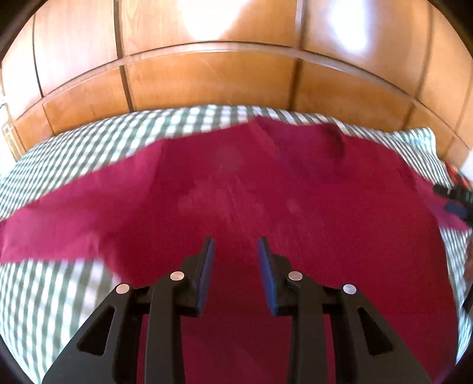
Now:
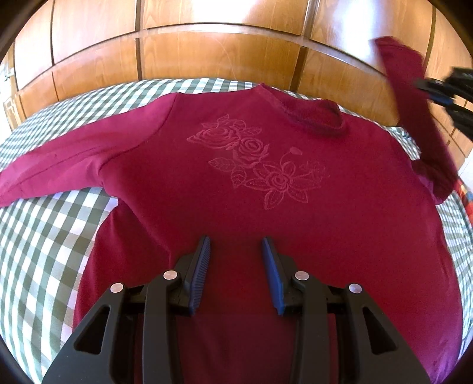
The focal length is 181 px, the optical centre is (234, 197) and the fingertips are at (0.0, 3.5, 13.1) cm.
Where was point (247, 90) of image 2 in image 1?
[241, 125]
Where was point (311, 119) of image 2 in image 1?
[310, 151]
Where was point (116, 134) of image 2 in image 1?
[109, 197]
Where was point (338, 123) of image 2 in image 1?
[340, 153]
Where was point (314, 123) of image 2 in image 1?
[314, 155]
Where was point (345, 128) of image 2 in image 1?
[347, 154]
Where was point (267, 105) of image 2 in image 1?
[264, 145]
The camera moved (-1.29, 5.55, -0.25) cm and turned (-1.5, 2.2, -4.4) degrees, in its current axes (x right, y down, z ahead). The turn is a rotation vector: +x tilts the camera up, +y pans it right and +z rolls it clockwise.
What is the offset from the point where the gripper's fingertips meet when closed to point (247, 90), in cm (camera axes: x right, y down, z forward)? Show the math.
Match in image 1: (241, 125)
Lens distortion: too large to triangulate
Depth by eye ≈ 24.4 cm
Right of the camera ≈ 2.0 cm
Down from the camera ≈ -16.6 cm
Offset = (right, down, depth) - fingertips = (2.0, -16.6, 24.4) - (0.0, 3.5, 13.1) = (2.0, -20.1, 11.3) cm
Between the fingers? no
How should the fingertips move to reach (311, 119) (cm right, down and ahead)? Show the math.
Match in image 1: (310, 151)
Lens distortion: too large to triangulate
Depth by eye ≈ 21.8 cm
Right of the camera ≈ 10.6 cm
Down from the camera ≈ -10.9 cm
Offset = (right, down, depth) - fingertips = (10.6, -10.9, 21.8) - (0.0, 3.5, 13.1) = (10.6, -14.4, 8.7) cm
Between the fingers? no
